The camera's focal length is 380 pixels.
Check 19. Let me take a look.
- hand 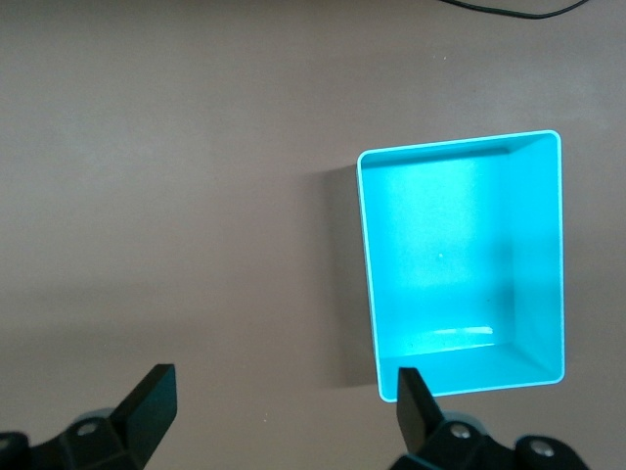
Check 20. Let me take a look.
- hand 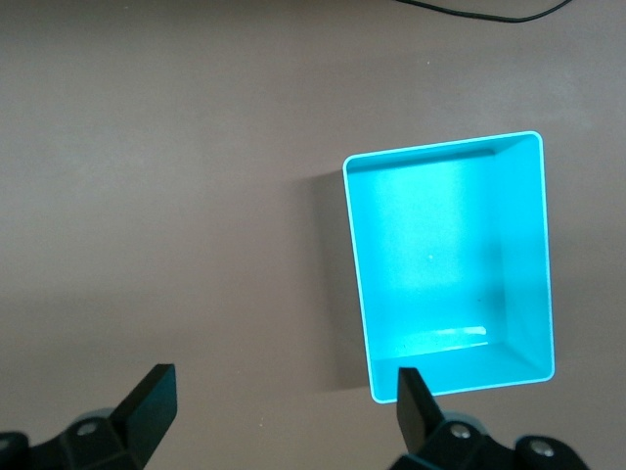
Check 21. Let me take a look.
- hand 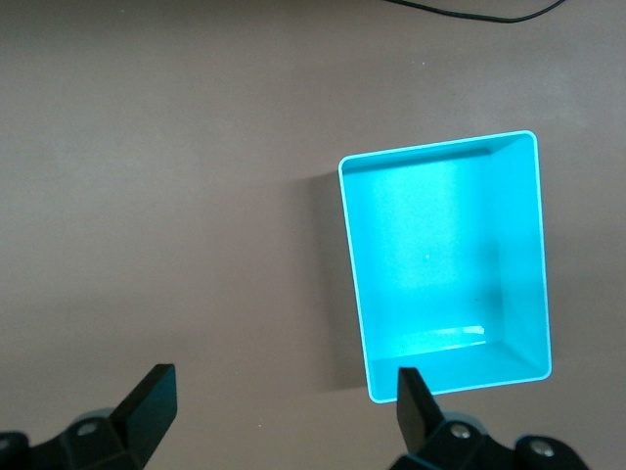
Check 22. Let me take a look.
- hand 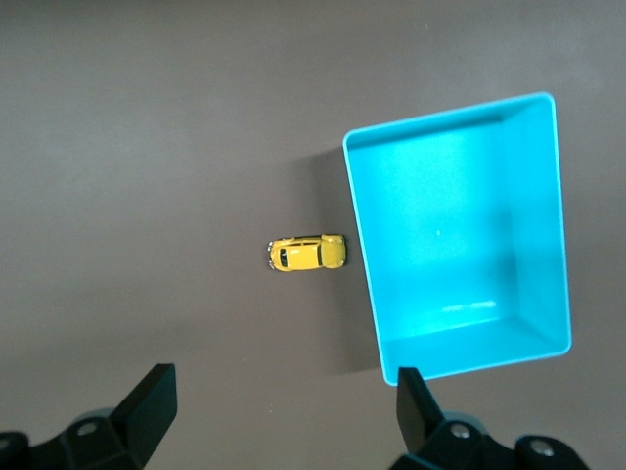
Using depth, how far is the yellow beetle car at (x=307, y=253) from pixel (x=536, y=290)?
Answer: Estimated: 32.7 cm.
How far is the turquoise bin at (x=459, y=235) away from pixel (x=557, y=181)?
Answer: About 14.8 cm, straight-line.
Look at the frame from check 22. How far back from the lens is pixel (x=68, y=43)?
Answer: Roughly 50.4 cm.
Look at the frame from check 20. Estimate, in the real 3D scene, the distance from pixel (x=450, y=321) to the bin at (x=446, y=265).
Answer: Around 8.9 cm.
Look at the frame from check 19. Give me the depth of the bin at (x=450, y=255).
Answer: Its depth is about 57.2 cm.
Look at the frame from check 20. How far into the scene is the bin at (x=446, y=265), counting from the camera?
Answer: 58.0 cm, roughly.
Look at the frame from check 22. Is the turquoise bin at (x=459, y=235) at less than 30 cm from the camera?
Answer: No.
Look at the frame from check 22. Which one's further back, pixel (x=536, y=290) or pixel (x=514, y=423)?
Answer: I'd go with pixel (x=514, y=423).
